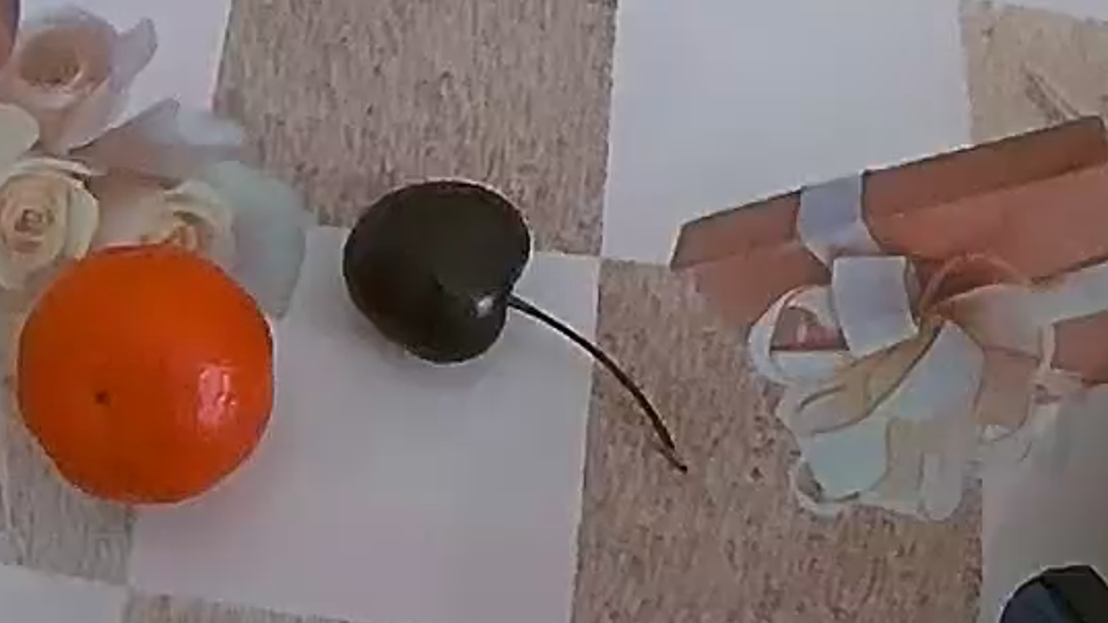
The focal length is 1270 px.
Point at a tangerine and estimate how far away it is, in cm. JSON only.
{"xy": [145, 357], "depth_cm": 16.4}
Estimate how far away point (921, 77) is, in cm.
21.9
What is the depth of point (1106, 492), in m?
0.19
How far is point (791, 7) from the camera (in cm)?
22.2
